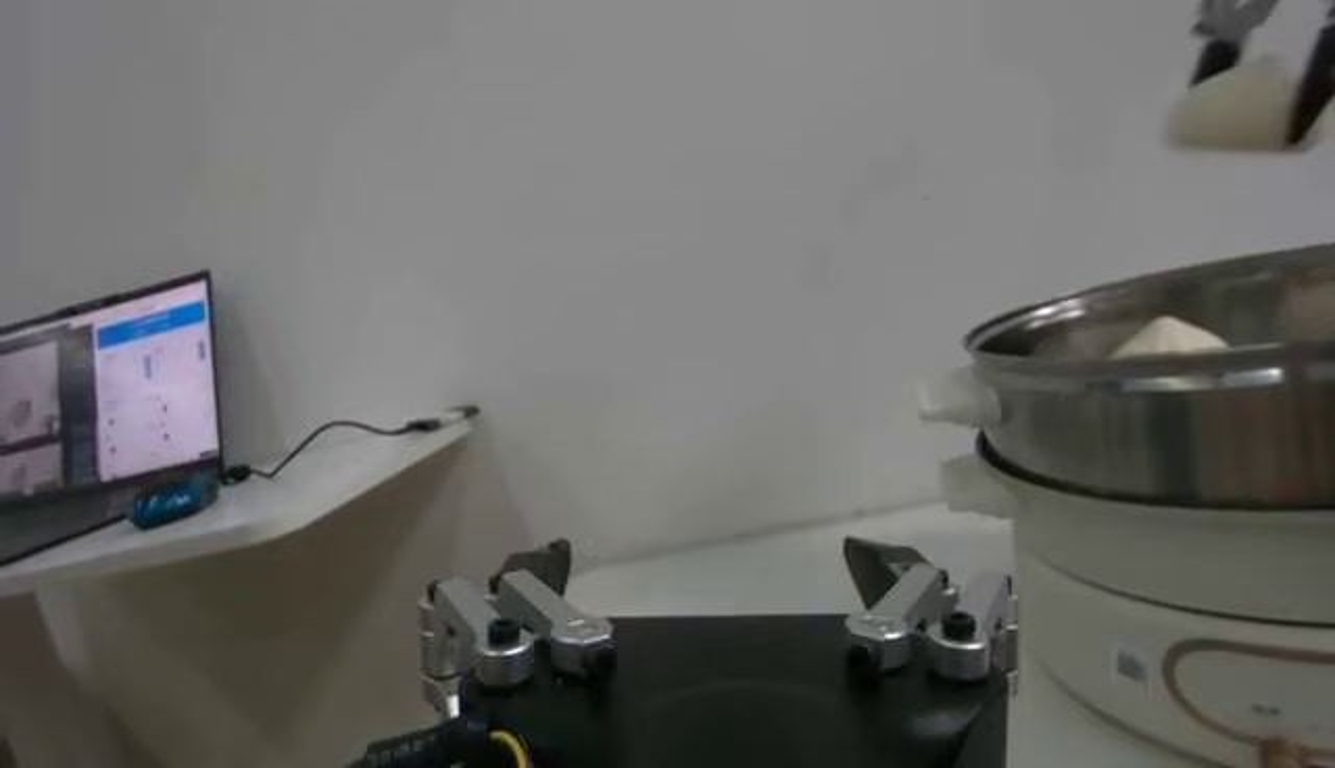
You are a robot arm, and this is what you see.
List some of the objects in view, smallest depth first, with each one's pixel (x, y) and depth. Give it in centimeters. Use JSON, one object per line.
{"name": "metal steamer basket", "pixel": [1250, 424], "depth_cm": 28.3}
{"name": "white electric steamer pot", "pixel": [1173, 518], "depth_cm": 31.3}
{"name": "blue computer mouse", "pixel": [161, 506], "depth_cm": 56.0}
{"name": "black cable", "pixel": [236, 474], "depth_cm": 71.4}
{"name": "laptop", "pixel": [107, 401], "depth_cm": 81.1}

